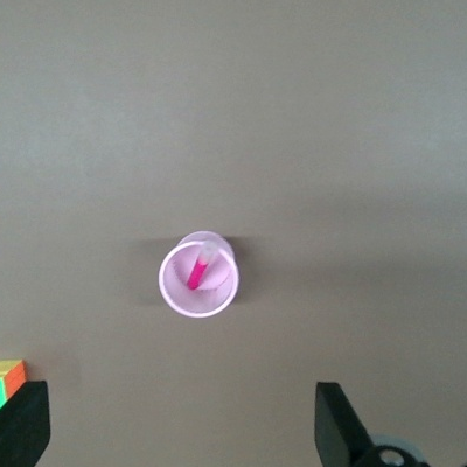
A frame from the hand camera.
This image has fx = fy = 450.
(1) Is the pink cup rightward of where the gripper currently is? Write 1 for yes and 0 for no.
Solution: 1
(2) Euclidean distance, fingertips → the pink marker? A rough figure will do.
Solution: 39 centimeters.
(3) Along the direction of approach, how far does the pink cup lie ahead of the tips? A rough figure will do.
Solution: 42 centimeters.
